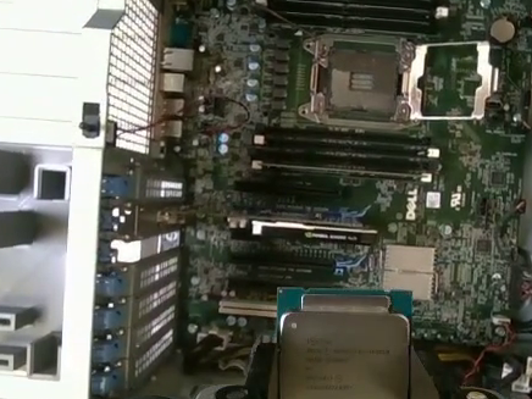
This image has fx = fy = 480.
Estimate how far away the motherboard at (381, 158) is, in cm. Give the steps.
Real size ≈ 30.1 cm
Endpoints: (166, 153), (522, 162)
Size in the image = √((522 − 166)² + (162 − 153)²) = 356 px
Depth = focal length × real size ÷ size in the image = 480 × 30.1 ÷ 356 = 40.6 cm
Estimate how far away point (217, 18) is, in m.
0.407
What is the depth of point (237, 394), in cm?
11.1
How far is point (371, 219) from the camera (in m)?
0.411
